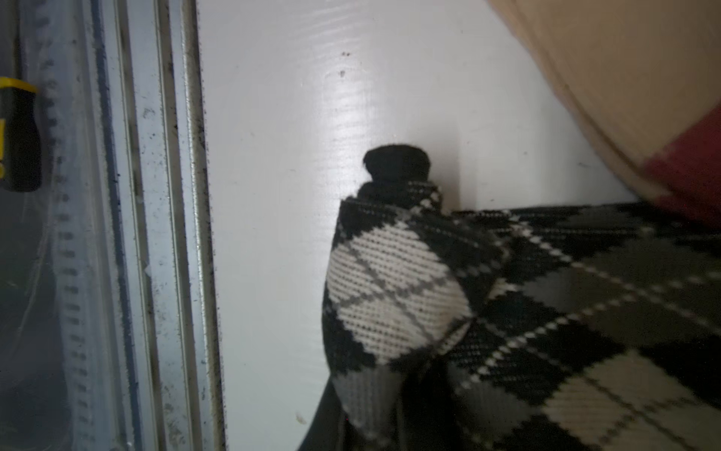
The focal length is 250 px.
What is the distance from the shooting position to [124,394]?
0.521 feet

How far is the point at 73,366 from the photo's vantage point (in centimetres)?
17.1

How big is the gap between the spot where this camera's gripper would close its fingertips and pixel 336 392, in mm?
32

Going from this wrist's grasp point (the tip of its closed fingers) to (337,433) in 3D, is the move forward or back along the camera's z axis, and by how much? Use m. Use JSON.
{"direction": "back", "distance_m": 0.037}

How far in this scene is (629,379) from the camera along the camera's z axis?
7.4cm

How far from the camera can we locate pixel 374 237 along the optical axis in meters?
0.065

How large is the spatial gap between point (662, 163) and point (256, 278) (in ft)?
0.505

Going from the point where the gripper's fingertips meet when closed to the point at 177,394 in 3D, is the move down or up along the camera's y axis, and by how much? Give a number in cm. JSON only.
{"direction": "down", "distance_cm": 4.5}

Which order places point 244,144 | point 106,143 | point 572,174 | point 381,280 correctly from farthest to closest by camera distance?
point 106,143, point 244,144, point 572,174, point 381,280

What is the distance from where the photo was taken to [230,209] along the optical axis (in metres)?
0.128

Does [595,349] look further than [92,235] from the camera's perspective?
No

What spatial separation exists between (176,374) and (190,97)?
0.476 ft

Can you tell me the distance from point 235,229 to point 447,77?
0.116 meters

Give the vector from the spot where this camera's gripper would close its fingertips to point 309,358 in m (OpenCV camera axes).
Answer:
(-0.027, 0.012, 0.026)

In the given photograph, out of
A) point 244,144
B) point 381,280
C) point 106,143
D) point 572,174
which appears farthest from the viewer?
point 106,143

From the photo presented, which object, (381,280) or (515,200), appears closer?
(381,280)

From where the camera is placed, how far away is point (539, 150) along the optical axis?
0.087 meters

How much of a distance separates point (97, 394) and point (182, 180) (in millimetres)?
153

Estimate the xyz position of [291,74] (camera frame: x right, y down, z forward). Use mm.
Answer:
(-34, -60, 112)

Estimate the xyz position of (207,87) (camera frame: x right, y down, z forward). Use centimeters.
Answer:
(-8.1, -6.2, 12.7)

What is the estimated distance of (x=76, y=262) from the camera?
16.1 centimetres

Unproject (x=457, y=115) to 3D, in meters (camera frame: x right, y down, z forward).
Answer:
(0.033, -0.036, 0.093)

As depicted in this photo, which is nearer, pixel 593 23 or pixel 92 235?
pixel 593 23

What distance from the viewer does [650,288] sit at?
7.3 cm

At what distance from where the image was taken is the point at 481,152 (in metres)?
0.092

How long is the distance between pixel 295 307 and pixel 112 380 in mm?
146
